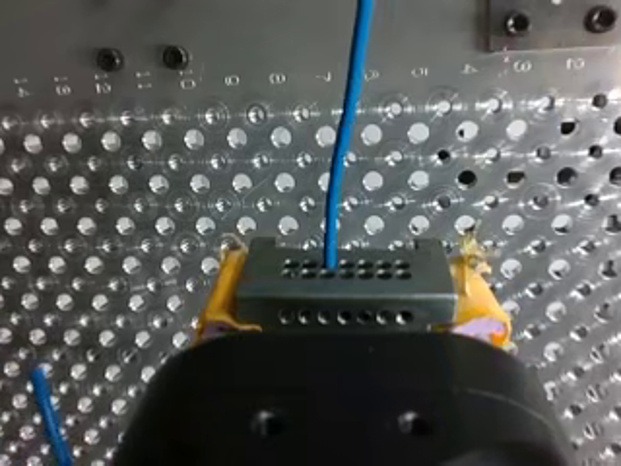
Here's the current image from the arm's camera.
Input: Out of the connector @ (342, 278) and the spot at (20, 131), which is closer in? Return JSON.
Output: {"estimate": "connector @ (342, 278)"}
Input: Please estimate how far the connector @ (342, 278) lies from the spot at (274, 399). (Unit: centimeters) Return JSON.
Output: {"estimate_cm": 4.4}
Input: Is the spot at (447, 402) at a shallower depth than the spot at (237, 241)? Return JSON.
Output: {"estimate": true}
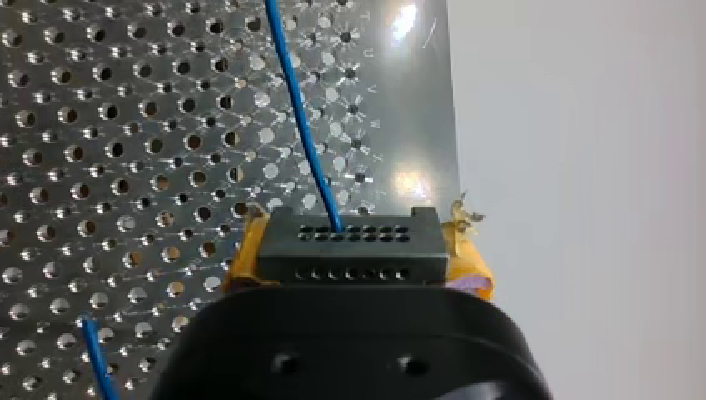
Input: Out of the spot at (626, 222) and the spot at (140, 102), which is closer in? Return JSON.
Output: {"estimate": "spot at (140, 102)"}
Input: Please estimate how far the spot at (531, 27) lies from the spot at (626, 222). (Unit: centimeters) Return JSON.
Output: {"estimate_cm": 14.7}
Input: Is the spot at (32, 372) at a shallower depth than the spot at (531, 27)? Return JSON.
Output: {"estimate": true}
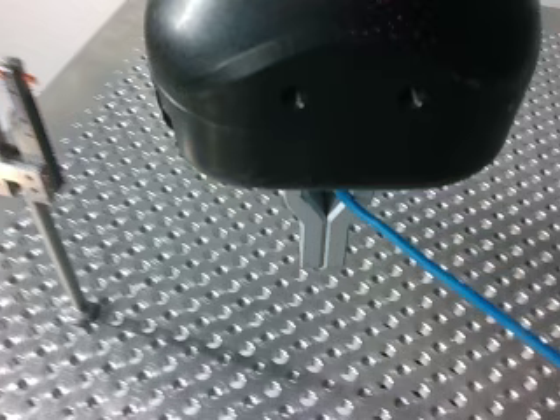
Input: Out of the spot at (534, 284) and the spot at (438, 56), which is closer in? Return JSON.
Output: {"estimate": "spot at (438, 56)"}
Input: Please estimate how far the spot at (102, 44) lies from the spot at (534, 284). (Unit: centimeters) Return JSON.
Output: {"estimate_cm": 43.8}
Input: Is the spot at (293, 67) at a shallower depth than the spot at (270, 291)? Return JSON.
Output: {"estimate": true}
